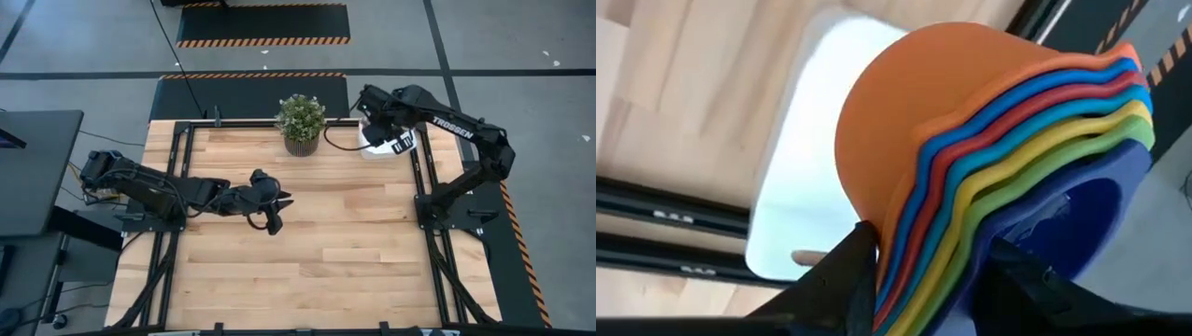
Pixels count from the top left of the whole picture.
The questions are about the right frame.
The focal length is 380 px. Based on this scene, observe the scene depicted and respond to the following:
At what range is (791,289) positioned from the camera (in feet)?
0.215

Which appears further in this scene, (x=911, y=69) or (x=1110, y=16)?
(x=1110, y=16)

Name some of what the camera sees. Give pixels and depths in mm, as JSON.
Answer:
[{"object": "white basket", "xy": [805, 192], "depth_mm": 288}, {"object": "stacked flat handles", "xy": [938, 265], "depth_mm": 84}, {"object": "measuring cups", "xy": [922, 132], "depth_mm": 84}]

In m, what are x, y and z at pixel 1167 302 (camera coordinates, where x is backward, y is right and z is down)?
(-2.889, 2.053, 1.007)

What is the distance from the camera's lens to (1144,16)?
4.813 feet

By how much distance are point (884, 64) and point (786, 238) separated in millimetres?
221

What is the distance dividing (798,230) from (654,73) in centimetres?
15.3

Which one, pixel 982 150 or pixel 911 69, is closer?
pixel 982 150

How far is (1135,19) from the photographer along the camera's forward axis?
146.0 cm

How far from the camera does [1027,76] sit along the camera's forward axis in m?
0.083

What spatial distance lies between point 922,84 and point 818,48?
13.6 cm

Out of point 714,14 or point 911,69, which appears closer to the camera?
point 911,69

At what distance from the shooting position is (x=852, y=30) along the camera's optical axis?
21.8cm

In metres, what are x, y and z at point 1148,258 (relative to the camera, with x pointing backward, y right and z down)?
(-2.437, 1.610, 0.572)

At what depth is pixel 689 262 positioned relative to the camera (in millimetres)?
339

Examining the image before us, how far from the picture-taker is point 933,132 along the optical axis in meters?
0.083

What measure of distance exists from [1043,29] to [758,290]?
0.375 metres

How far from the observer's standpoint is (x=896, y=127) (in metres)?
0.099
